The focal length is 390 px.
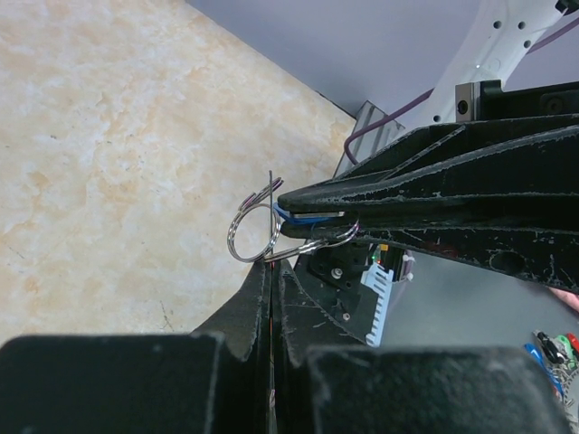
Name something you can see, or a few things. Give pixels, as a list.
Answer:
- small silver split ring (250,233)

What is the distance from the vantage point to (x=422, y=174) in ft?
0.430

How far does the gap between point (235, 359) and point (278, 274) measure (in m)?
0.084

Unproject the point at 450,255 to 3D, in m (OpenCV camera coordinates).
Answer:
(0.054, 0.013, 0.133)

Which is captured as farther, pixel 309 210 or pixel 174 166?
pixel 174 166

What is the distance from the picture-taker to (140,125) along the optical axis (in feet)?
1.549

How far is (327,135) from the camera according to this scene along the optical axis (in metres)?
0.641

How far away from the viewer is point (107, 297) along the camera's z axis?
0.351 m

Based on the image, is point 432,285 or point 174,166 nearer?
point 174,166

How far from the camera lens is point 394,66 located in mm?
675

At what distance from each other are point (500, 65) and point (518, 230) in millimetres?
337

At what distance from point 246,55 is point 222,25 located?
81 millimetres

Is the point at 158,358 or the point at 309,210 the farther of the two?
the point at 309,210

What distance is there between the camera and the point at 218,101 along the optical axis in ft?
1.841

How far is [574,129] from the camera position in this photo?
0.109 metres

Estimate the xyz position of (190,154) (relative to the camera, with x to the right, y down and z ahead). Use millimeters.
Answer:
(-125, -79, 485)

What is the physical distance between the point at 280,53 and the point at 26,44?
0.408 metres

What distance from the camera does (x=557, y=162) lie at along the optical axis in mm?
112
